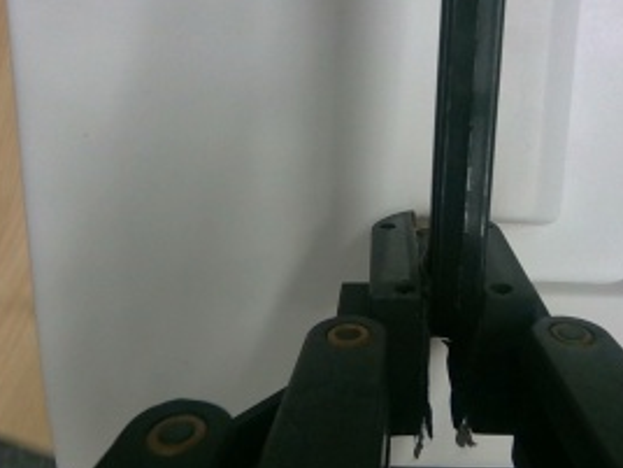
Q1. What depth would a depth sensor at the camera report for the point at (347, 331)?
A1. 74 millimeters

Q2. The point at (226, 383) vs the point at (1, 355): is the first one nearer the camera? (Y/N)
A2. Y

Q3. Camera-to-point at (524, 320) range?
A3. 75 millimeters

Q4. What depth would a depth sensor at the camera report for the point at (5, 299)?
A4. 325 millimeters

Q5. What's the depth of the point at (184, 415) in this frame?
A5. 65 millimeters

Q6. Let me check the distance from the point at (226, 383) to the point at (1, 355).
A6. 232 millimeters

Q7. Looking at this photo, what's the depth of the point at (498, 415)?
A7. 77 millimeters

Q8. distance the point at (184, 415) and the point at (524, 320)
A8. 51 millimeters

